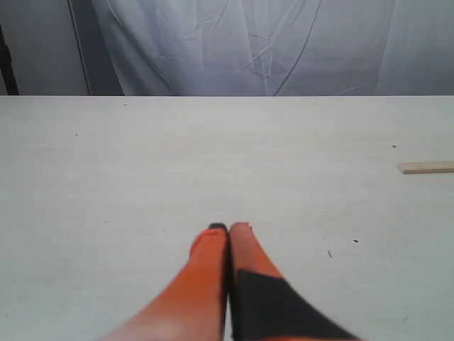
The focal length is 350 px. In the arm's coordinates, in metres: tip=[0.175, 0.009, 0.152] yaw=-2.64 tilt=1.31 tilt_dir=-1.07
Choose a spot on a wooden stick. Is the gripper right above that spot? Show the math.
Wooden stick: at (425, 168)
Where the gripper would land: below the picture
Error right in the picture ≈ 0.265 m
Error up in the picture ≈ 0.295 m
Picture right, in the arm's axes = (cos(yaw), sin(yaw)) = (cos(-2.64), sin(-2.64)) = (-0.877, -0.481)
Picture up, in the arm's axes = (-sin(yaw), cos(yaw)) = (0.481, -0.877)
Move = error right * picture right + error up * picture up = 0.265 * (-0.877, -0.481) + 0.295 * (0.481, -0.877) = (-0.091, -0.386) m
Goal = tip + move = (0.175, 0.009) + (-0.091, -0.386) = (0.084, -0.377) m
Distance to move = sqrt((-0.091)^2 + (-0.386)^2) = 0.397 m
Lined up (within 0.02 m)? 0.397 >= 0.02, so no
